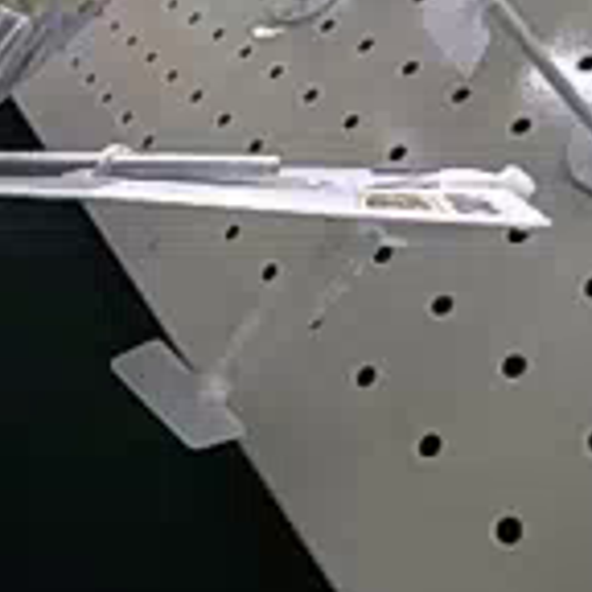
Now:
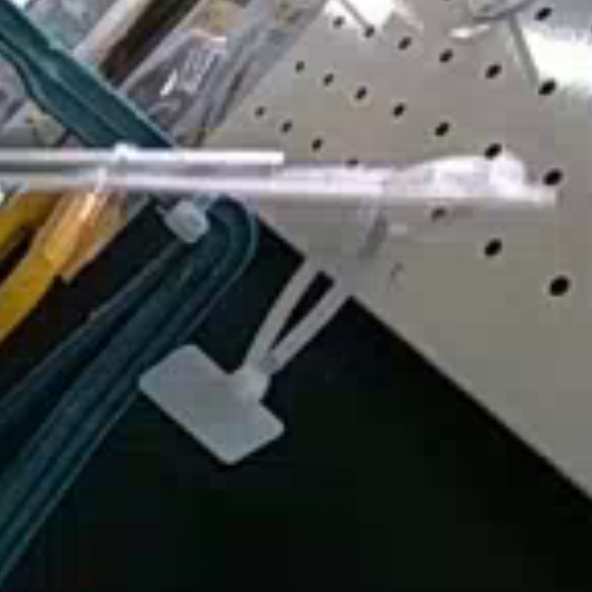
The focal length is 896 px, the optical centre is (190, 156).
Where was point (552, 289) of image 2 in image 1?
[264, 274]
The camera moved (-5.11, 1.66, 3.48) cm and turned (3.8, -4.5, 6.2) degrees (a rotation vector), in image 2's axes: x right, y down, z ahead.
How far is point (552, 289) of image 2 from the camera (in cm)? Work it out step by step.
Same point in image 1: (264, 274)
Lens distortion: small
Without the rotation = (264, 274) rotated by (-3.8, 4.5, -6.2) degrees = (352, 324)
Parallax in x = 352 - 552 = -200 px
Pixels from centre = 352 - 190 = 162 px
Depth = (focal length * move right - pixels from centre * move ahead) / parallax = (896 * (-5.11) - 162 * 3.48) / (-200) = (-4578.56 - 563.76) / (-200) = -5142.32 / (-200) = 25.7 cm
